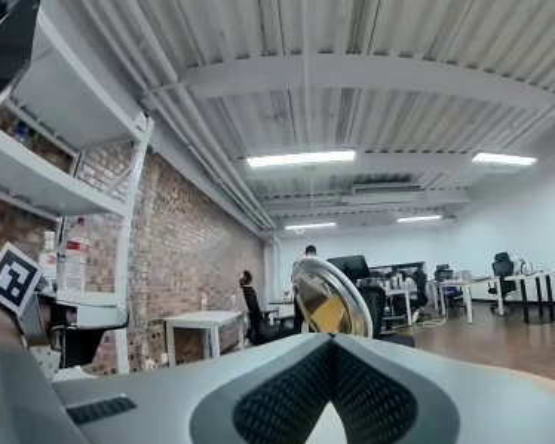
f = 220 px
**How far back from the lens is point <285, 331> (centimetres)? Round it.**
Roughly 241 cm from the viewpoint.

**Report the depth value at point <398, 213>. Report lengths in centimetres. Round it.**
About 449 cm.

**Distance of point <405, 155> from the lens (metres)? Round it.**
The depth is 2.94 m.

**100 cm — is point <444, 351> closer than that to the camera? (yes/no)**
no

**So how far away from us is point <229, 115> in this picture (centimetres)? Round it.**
Estimated at 250 cm.

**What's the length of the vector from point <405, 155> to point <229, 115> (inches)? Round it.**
Looks like 100 in.

